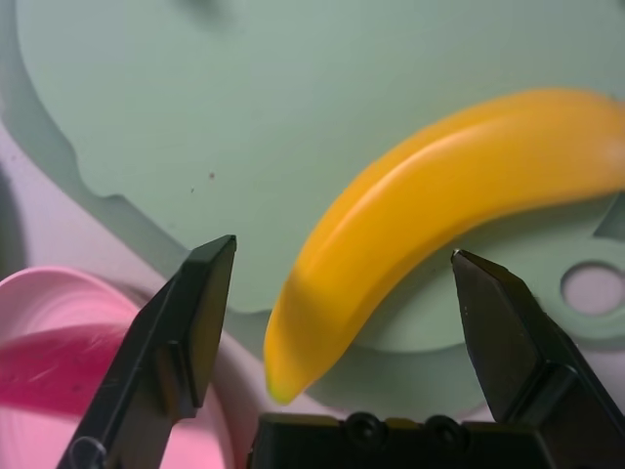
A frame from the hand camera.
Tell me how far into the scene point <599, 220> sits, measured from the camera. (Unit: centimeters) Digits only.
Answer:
12.9
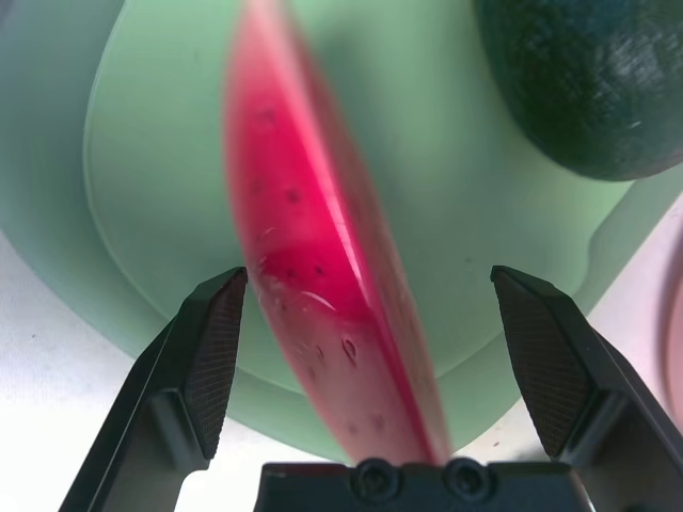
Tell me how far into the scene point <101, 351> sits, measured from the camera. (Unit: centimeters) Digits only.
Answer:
14.3
